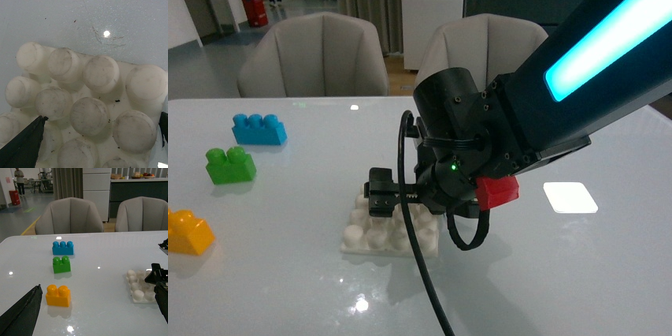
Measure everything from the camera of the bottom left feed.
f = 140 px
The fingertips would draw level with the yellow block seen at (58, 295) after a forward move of 0.196 m.
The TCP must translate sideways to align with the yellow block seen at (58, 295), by 0.072 m left.
